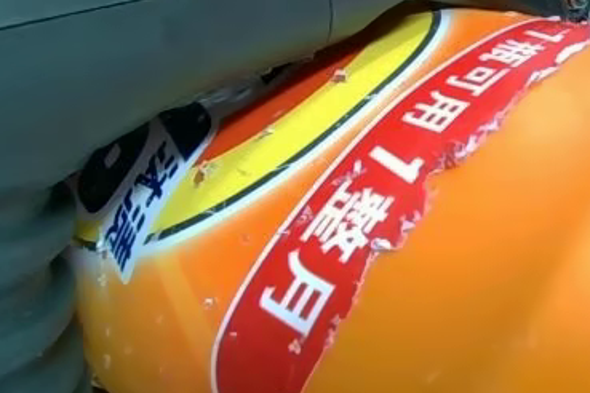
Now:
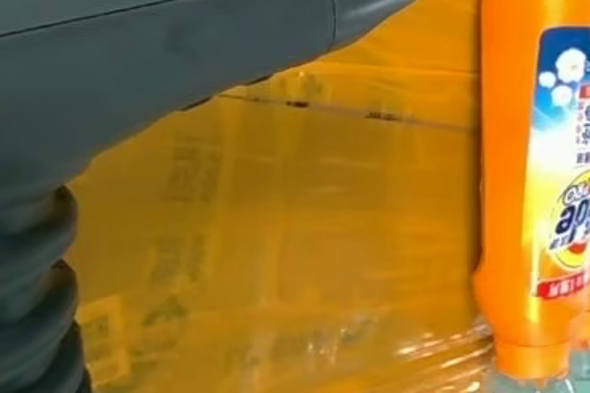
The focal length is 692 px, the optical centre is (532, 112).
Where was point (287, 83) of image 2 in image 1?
hidden
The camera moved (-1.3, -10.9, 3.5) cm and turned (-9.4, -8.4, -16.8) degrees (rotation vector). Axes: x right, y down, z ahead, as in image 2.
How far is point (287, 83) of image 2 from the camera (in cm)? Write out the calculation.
Match in image 1: hidden, so can't triangulate
Estimated depth ~ 30.0 cm
